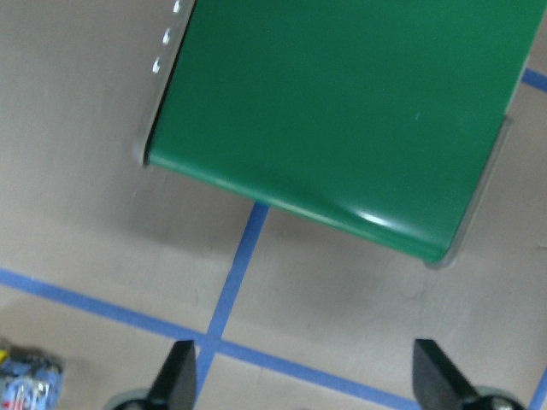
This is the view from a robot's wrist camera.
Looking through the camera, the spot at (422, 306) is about 10.7 inches away.
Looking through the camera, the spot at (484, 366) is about 11.0 inches away.
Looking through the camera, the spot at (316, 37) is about 6.9 inches away.
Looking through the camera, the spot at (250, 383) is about 10.4 inches away.
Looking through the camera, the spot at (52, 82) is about 9.2 inches away.
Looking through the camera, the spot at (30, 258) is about 9.5 inches away.
